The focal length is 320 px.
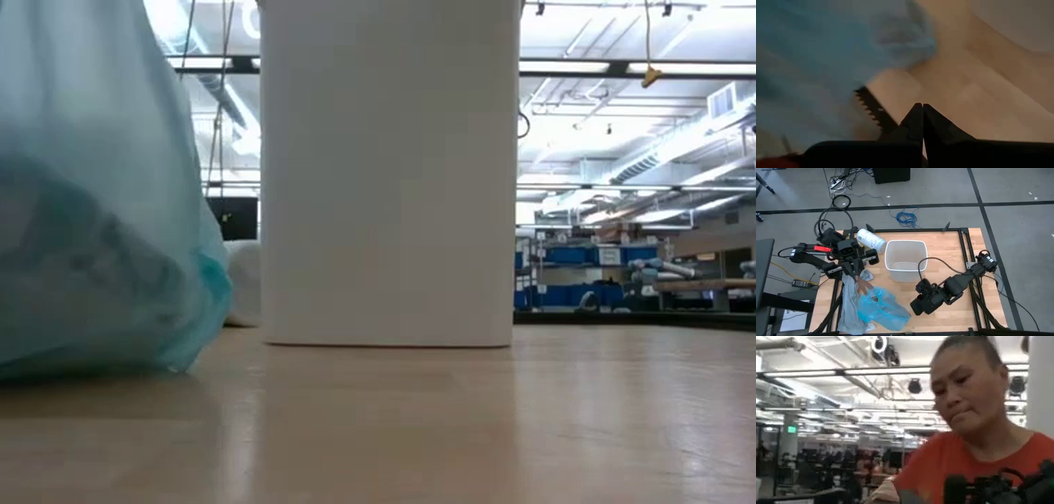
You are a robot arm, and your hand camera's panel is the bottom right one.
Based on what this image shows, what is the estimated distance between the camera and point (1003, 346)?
4.124 meters

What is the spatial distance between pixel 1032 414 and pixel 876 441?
10.875 feet

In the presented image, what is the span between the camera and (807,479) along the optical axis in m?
5.295

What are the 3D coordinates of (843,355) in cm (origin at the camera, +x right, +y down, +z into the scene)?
(-97.2, -99.9, 496.7)

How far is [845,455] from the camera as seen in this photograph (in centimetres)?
541.8

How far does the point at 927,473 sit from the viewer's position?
0.670 meters

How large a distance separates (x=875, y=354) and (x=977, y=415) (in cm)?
435.5

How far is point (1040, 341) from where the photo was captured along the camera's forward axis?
2526 mm

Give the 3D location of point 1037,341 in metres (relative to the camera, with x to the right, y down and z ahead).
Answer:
(0.999, -0.590, 2.558)

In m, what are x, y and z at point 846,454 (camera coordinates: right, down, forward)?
(-1.030, 0.614, 5.422)

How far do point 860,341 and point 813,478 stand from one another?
8.019 feet

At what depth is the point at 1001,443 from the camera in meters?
0.625

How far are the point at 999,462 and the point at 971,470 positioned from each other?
5.6 centimetres

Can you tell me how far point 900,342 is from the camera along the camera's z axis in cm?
463.5

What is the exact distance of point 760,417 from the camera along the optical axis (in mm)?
5255

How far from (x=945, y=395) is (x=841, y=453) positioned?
4987 millimetres

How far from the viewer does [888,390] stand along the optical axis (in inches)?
216.84

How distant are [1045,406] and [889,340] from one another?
8.907ft
